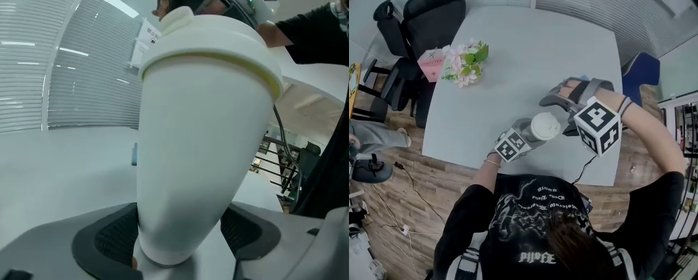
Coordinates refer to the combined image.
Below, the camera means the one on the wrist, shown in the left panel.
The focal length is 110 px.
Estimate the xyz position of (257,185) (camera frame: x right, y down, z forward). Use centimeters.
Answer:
(28.5, 15.1, 29.9)

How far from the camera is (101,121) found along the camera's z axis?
0.739m

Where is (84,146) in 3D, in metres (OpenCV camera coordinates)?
(-0.337, 0.016, 0.347)

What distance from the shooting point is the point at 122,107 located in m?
0.853

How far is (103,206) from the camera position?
0.466ft

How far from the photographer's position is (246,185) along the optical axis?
0.955ft

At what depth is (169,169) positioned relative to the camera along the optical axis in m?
0.043

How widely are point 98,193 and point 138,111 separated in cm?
93.7

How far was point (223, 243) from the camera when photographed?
10.9 cm

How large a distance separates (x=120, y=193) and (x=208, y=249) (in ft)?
0.579

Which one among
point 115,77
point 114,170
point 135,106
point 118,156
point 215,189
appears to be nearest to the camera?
point 215,189

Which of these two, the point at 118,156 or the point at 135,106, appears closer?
the point at 118,156

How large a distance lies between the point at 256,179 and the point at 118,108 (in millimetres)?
998

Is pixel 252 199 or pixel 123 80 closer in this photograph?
pixel 252 199

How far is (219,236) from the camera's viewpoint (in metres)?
0.123

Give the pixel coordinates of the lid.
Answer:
(205, 38)

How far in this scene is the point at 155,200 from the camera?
51mm

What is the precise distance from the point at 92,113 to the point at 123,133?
12.13 inches
